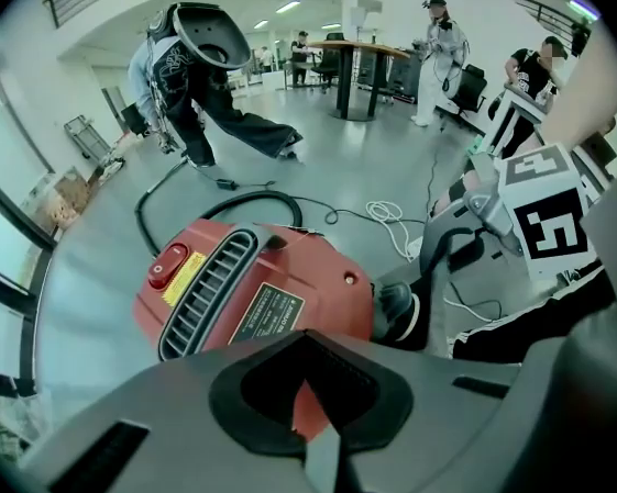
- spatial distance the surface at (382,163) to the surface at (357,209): 54 cm
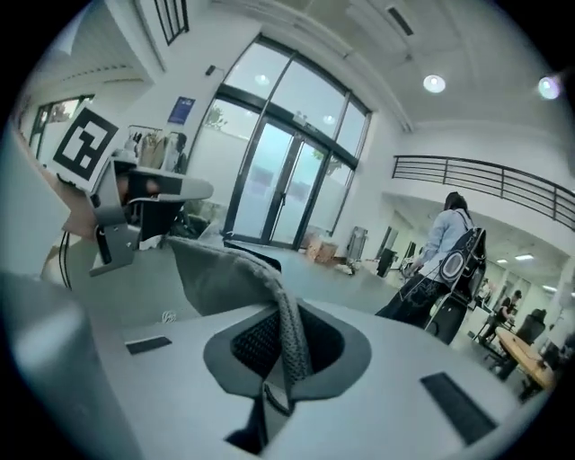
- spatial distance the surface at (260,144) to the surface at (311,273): 260 cm
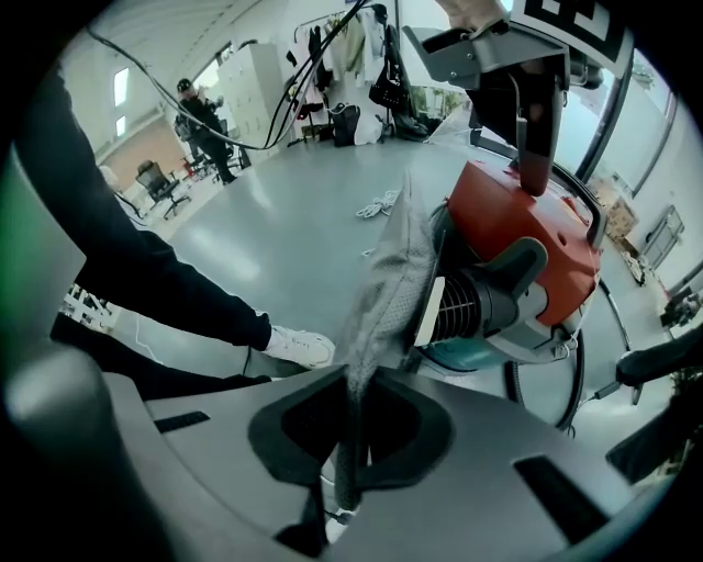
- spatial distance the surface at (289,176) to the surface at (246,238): 73 cm
